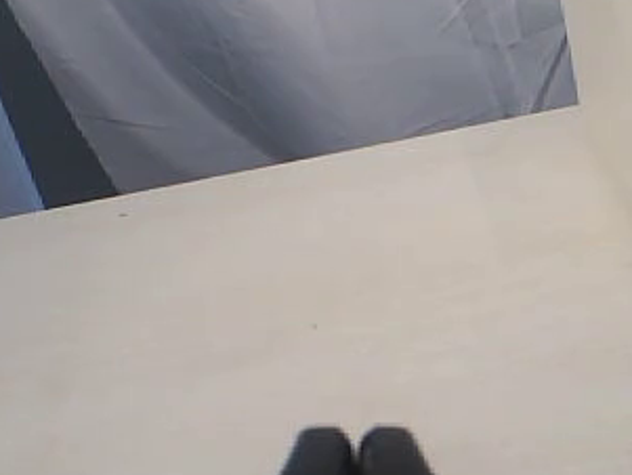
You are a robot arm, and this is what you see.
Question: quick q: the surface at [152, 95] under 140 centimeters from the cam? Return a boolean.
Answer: True

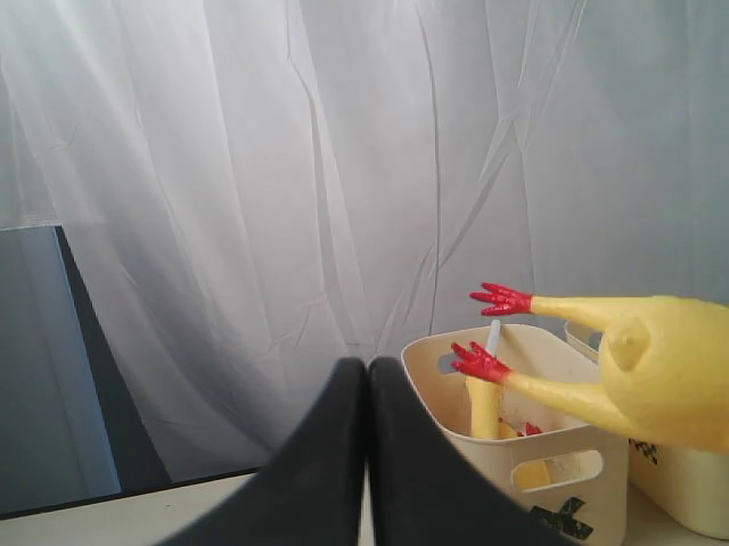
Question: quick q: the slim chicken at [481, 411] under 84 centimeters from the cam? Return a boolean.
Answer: True

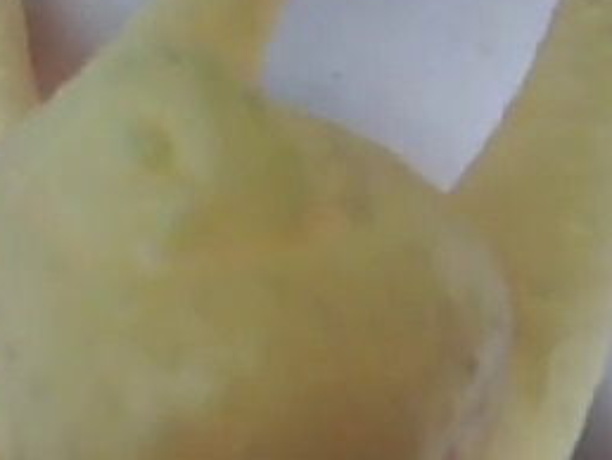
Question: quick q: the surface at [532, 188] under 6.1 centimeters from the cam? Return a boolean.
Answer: False

